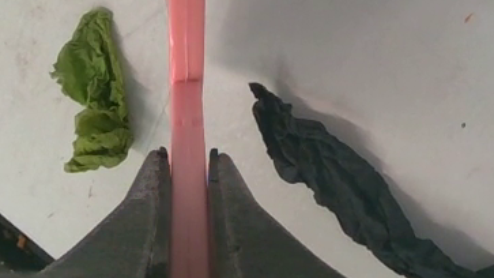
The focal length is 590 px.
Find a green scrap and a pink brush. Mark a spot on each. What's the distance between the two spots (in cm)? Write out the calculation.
Green scrap: at (86, 68), depth: about 33.9 cm
Pink brush: at (187, 90), depth: about 16.0 cm
Gap in the image plane: about 6.3 cm
Depth gap = 33.9 - 16.0 = 17.9 cm
Distance = sqrt(gap in the image plane^2 + depth gap^2) = sqrt(6.3^2 + 17.9^2) = 19.0 cm
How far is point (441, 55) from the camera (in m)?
0.247
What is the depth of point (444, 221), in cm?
25.0
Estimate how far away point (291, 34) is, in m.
0.282
